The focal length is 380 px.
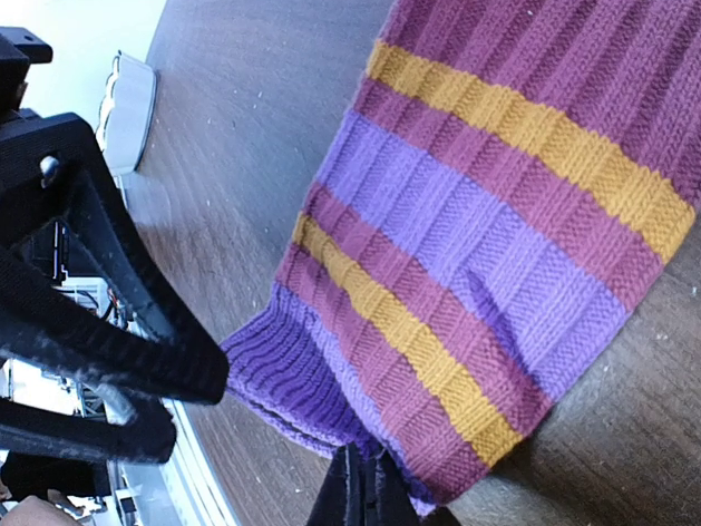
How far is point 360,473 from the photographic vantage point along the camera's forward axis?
0.077m

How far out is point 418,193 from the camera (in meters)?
0.082

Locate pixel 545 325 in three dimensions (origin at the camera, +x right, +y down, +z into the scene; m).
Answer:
(0.034, 0.011, 0.060)

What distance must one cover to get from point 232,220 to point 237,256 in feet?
0.059

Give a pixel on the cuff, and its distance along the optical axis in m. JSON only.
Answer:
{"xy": [330, 424], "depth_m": 0.093}

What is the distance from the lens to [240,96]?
16.3 centimetres

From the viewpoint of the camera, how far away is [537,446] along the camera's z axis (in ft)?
0.213

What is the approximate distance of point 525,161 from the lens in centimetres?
6.3

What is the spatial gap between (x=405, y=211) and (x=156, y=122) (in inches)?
11.90

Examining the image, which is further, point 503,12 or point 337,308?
point 337,308

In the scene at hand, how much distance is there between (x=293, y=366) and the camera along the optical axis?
10.4 cm

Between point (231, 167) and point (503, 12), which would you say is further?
point (231, 167)

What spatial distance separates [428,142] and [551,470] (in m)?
0.076

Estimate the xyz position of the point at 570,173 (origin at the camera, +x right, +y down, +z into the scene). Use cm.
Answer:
(3.8, -1.5, 5.6)

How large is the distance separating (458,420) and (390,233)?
0.145 ft

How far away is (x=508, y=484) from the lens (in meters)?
0.069

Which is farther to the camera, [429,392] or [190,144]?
[190,144]

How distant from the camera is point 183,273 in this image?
0.699 feet
